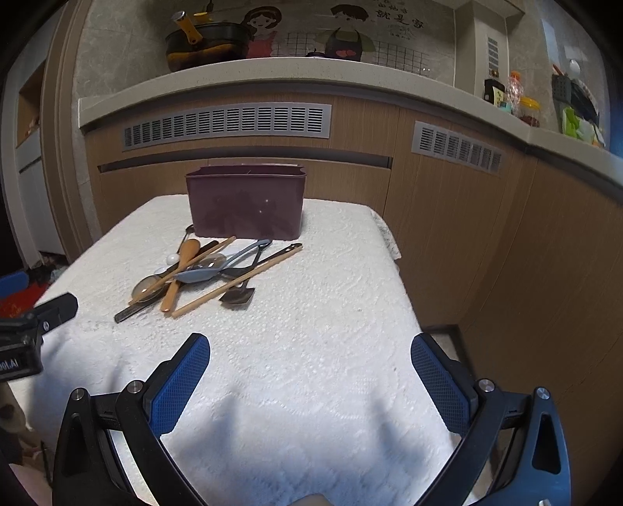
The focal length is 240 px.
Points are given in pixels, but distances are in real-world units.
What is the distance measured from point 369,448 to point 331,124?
1.806ft

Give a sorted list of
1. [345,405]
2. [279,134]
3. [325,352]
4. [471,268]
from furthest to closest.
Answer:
[471,268] → [279,134] → [325,352] → [345,405]

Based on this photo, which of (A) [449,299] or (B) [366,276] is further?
(A) [449,299]

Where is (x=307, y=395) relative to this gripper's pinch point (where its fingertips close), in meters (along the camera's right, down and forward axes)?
(-0.003, 0.069, 0.043)

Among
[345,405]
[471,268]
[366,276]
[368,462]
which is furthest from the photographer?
[471,268]

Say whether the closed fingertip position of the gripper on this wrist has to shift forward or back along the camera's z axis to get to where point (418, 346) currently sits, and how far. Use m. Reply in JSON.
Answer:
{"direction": "back", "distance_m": 0.030}

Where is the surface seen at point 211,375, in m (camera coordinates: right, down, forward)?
(-0.084, 0.095, 0.177)

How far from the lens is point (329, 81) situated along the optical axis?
390 mm

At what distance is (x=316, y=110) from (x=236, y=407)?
535 mm

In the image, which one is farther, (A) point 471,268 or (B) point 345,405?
(A) point 471,268

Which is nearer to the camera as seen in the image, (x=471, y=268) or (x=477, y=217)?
(x=477, y=217)

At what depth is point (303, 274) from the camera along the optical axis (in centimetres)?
30.8

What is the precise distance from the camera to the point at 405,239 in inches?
23.78

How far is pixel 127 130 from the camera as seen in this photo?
17.70 inches

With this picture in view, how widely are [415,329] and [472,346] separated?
67.5 cm

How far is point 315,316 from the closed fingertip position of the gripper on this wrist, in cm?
12.0

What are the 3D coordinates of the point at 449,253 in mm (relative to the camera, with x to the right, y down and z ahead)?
(409, -32, 615)

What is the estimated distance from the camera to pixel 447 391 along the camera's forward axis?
6.9 centimetres

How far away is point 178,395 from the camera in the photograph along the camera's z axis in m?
0.072

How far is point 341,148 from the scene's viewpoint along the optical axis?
1.610 feet

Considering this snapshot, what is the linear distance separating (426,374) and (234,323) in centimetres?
19.1

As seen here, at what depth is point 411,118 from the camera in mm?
434

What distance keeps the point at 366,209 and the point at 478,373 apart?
0.678m

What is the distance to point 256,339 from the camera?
217 mm

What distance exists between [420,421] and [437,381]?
0.116 metres

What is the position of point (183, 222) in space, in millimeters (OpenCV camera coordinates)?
(-242, -79, 412)

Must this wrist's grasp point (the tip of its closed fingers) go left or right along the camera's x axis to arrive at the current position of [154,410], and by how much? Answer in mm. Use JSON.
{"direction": "left", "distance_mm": 52}
